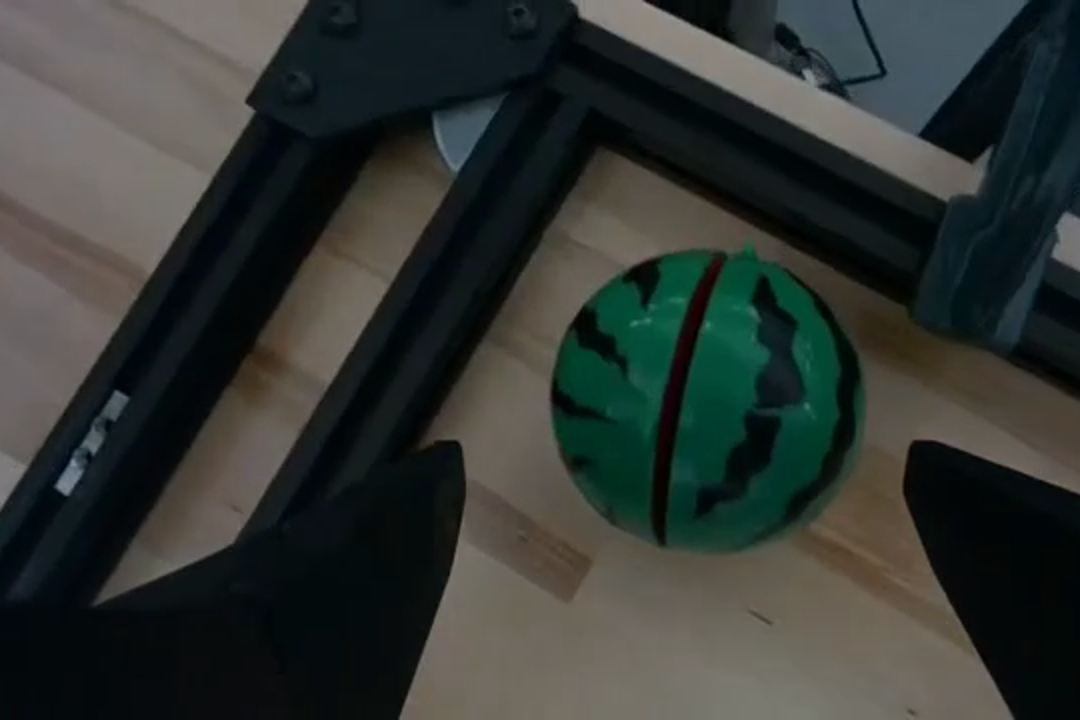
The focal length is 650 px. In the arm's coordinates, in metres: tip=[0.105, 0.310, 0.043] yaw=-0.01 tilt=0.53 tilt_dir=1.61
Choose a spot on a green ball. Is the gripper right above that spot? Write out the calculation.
Green ball: pixel (709, 397)
Where the gripper would land: (690, 478)
Gap right in the picture ~ 0.003 m
Gap up in the picture ~ 0.014 m
Picture right, in the arm's axes = (cos(yaw), sin(yaw)) = (cos(-0.01), sin(-0.01)) = (1.000, -0.010)
Picture up, in the arm's axes = (-sin(yaw), cos(yaw)) = (0.010, 1.000)
Move = gap right * picture right + gap up * picture up = 0.003 * (1.000, -0.010) + 0.014 * (0.010, 1.000) = (0.003, 0.014) m
Goal = tip + move = (0.105, 0.310) + (0.003, 0.014) = (0.108, 0.324) m
Distance to move = sqrt(0.003**2 + 0.014**2) = 0.014 m
Lined up (within 0.02 m)? 0.014 < 0.02, so yes
